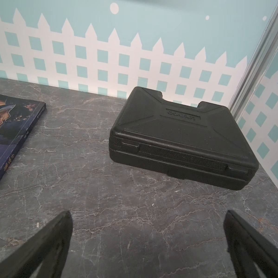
What is the separation between the fingertips and the thick black plastic case at x=183, y=141? Give it in cm.
Answer:
about 15.9 cm
